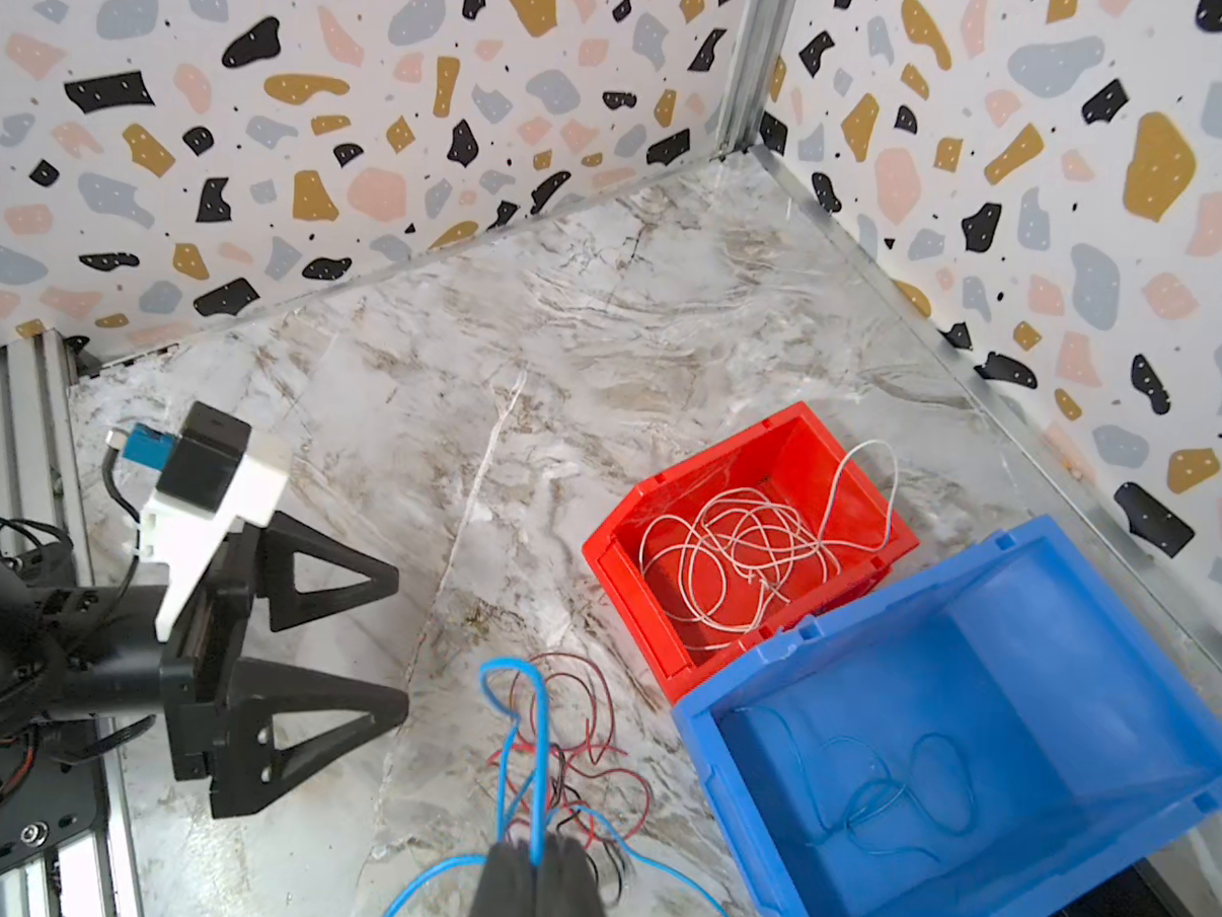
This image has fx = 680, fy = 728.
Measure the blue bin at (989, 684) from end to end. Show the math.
Real span ≈ 25.0 cm
Edge pixels: (746, 878), (1145, 633)
Span in the image = √((1145 − 746)² + (878 − 633)²) = 468 px
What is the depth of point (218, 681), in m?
0.288
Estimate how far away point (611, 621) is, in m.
0.490
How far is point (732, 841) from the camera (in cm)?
39.8
